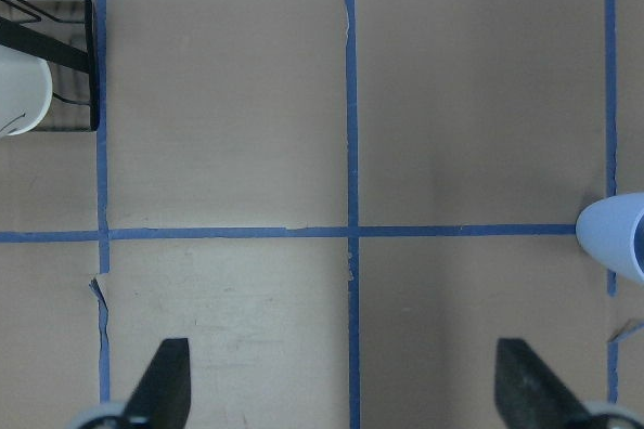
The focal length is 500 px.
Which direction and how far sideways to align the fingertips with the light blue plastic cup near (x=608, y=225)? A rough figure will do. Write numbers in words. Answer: Right twenty-three centimetres.
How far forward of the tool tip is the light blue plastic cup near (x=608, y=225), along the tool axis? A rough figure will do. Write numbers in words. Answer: Twenty-four centimetres.
